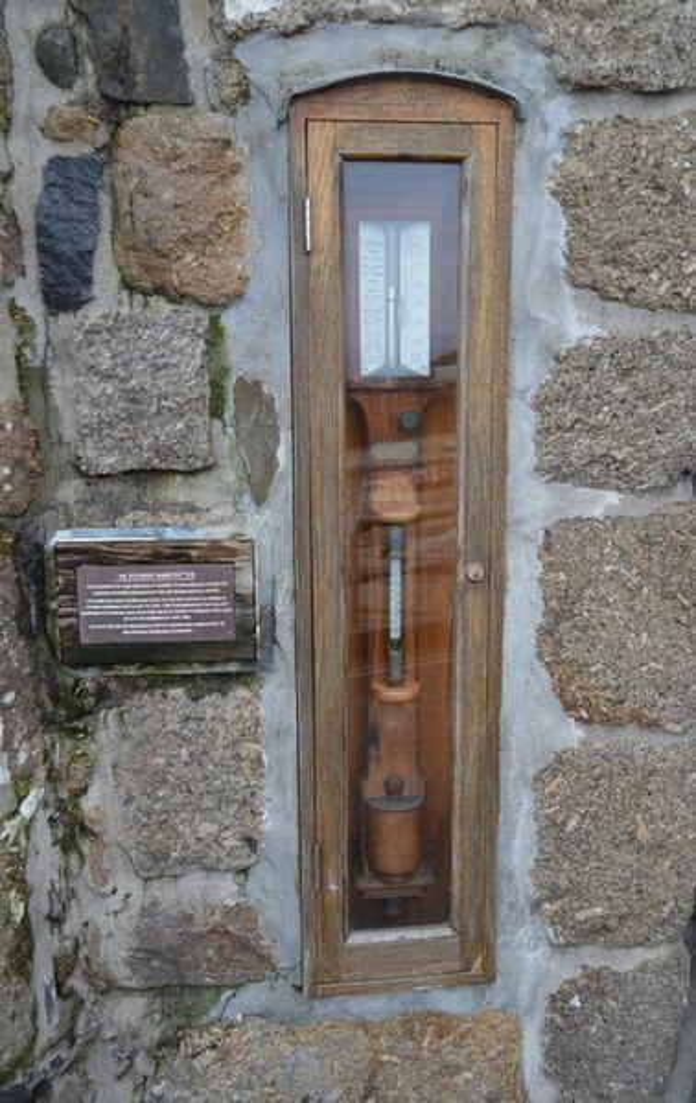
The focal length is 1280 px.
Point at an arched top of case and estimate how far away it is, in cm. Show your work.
Pixel: (409, 96)
Edge pixels: (291, 94), (520, 100)
Span in the image = √((520 − 291)² + (100 − 94)²) = 229 px
True span ≈ 29.9 cm
Depth = focal length × true span ÷ span in the image = 1280 × 29.9 ÷ 229 = 167.1 cm
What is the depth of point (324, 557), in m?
1.755
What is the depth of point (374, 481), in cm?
179.2
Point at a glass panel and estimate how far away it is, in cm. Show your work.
Pixel: (398, 533)
Edge pixels: (398, 925), (404, 162)
Span in the image = √((404 − 398)² + (925 − 162)²) = 763 px
True span ≈ 107.0 cm
Depth = focal length × true span ÷ span in the image = 1280 × 107.0 ÷ 763 = 179.5 cm
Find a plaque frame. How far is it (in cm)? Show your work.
Pixel: (146, 557)
Edge pixels: (46, 580), (266, 617)
Span in the image = √((266 − 46)² + (617 − 580)²) = 223 px
True span ≈ 29.9 cm
Depth = focal length × true span ÷ span in the image = 1280 × 29.9 ÷ 223 = 171.6 cm
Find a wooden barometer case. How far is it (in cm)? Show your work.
Pixel: (402, 525)
Edge pixels: (394, 982), (402, 76)
Span in the image = √((402 − 394)² + (982 − 76)²) = 906 px
True span ≈ 126.1 cm
Depth = focal length × true span ÷ span in the image = 1280 × 126.1 ÷ 906 = 178.2 cm
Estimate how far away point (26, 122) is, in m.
1.653
